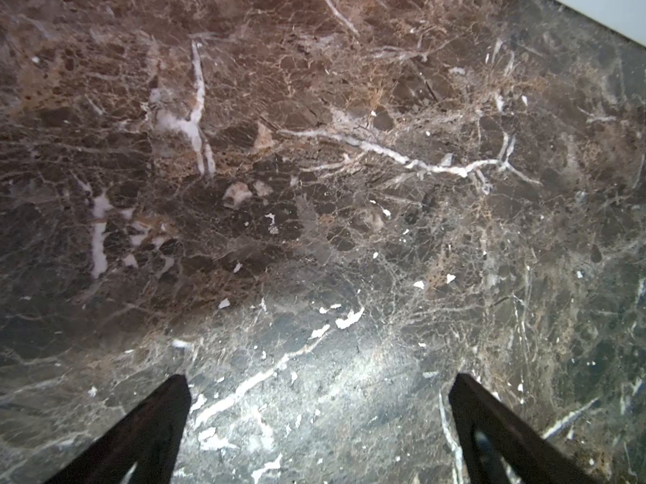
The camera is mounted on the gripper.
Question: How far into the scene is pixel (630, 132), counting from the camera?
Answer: Approx. 28.0 cm

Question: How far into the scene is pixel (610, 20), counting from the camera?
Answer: Approx. 26.1 cm

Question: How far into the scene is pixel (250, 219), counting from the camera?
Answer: Approx. 15.7 cm

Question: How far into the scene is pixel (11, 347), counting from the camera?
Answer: Approx. 12.2 cm

